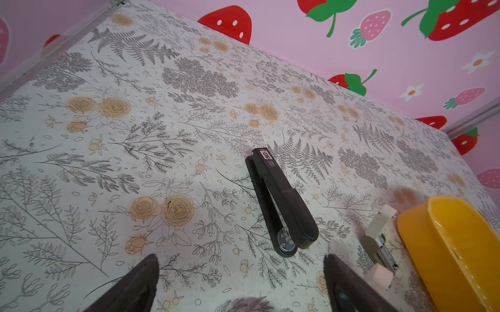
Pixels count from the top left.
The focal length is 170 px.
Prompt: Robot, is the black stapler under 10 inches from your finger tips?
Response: yes

